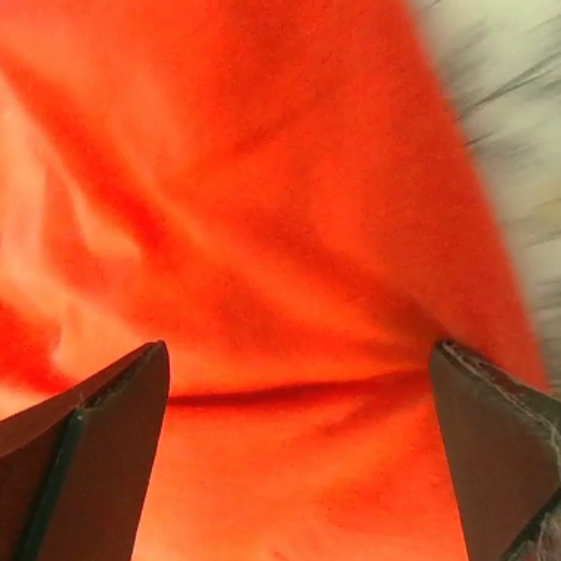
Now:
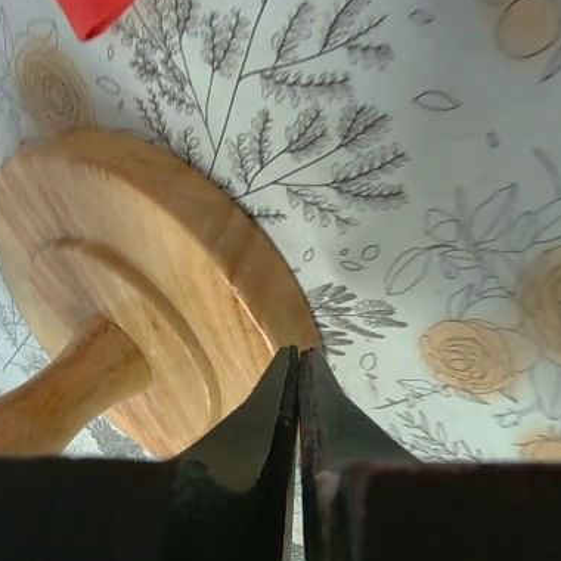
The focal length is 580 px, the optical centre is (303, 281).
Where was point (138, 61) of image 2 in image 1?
out of view
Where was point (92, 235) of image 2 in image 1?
out of view
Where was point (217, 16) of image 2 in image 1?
out of view
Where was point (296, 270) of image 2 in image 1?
out of view
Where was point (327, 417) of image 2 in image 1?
on the gripper
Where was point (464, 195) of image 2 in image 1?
out of view
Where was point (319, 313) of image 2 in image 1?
out of view
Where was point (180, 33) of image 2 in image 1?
out of view
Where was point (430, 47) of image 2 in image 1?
out of view
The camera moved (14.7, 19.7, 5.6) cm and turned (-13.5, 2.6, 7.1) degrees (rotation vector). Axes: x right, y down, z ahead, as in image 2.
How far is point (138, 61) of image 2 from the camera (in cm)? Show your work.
Same point in image 1: out of view, so can't triangulate
Depth by eye ≈ 16.8 cm
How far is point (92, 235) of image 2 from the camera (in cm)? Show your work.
Same point in image 1: out of view, so can't triangulate
Depth by eye ≈ 19.0 cm
